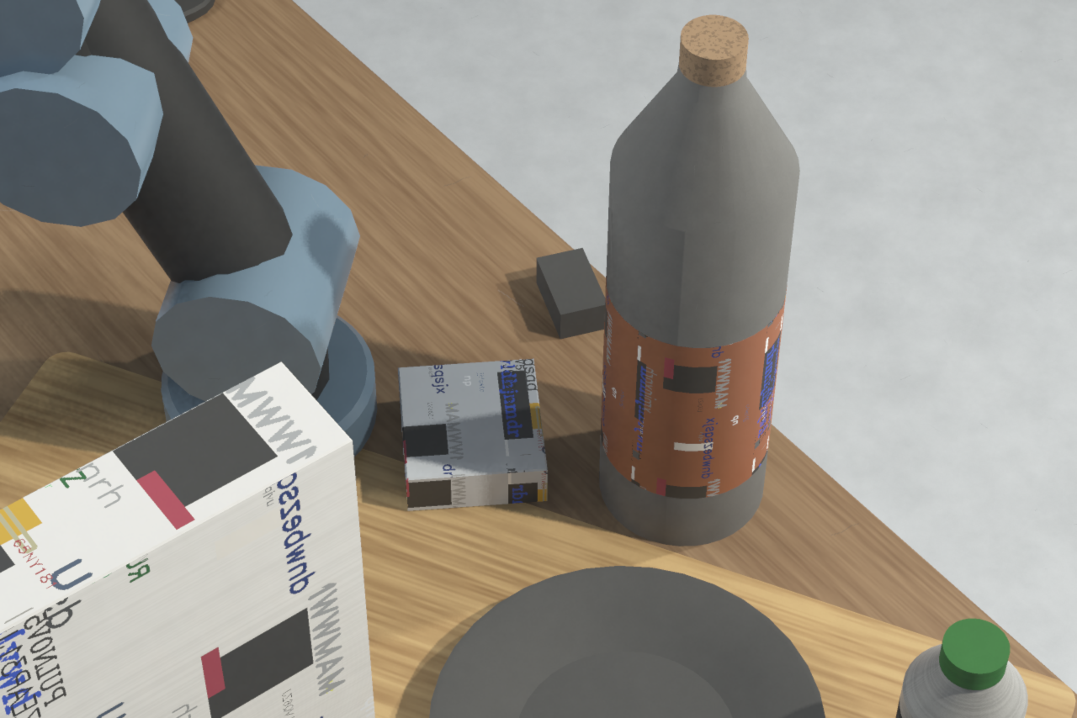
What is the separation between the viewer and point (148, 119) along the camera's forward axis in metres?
1.15

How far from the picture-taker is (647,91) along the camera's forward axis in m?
2.71

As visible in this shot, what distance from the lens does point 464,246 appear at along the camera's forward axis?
4.712 ft

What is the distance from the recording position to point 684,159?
3.636 feet

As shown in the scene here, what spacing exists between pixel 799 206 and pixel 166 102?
1.49m

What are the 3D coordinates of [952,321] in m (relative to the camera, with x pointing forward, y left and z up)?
(2.479, -0.414, 0.038)

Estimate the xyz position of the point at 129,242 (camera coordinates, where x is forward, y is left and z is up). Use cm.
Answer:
(143.7, 23.8, 6.8)

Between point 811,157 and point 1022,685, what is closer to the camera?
point 1022,685

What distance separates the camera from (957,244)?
8.369 ft

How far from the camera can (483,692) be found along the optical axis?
3.987ft

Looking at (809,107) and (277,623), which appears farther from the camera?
(809,107)

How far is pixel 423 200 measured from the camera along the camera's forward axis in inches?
57.54

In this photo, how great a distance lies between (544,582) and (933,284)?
1337 mm

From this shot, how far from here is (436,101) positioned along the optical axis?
8.834 ft

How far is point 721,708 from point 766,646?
38mm

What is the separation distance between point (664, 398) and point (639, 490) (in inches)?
3.09

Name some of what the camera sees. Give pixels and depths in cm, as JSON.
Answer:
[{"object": "box", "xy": [472, 435], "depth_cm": 130.5}, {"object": "block", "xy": [570, 293], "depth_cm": 138.4}]

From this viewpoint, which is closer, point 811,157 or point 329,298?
point 329,298
